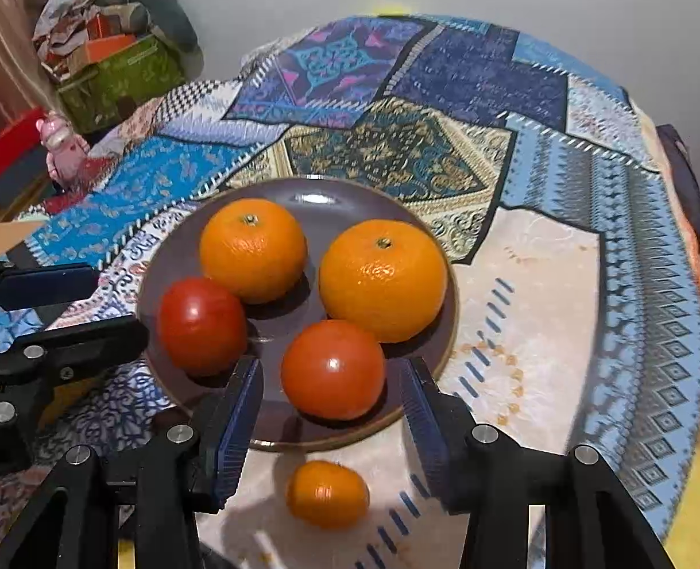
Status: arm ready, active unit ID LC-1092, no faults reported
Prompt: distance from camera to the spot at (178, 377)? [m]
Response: Roughly 0.168 m from the viewpoint.

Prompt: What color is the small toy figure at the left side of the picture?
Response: Pink

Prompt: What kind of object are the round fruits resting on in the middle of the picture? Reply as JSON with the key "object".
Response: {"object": "plate"}

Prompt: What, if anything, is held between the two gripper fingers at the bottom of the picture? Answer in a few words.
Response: Nothing is being held

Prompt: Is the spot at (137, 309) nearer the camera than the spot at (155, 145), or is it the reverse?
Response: The spot at (137, 309).

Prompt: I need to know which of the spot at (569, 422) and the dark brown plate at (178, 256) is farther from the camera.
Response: The dark brown plate at (178, 256).

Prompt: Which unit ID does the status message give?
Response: LC-1092

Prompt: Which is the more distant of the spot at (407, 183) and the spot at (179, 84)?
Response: The spot at (179, 84), it's more distant.

